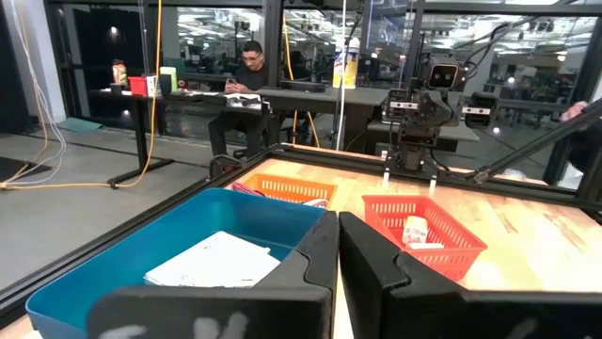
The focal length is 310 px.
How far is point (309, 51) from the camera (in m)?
3.354
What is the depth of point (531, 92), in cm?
298.2
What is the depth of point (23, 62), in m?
3.573
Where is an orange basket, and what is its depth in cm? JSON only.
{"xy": [450, 259], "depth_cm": 36.4}
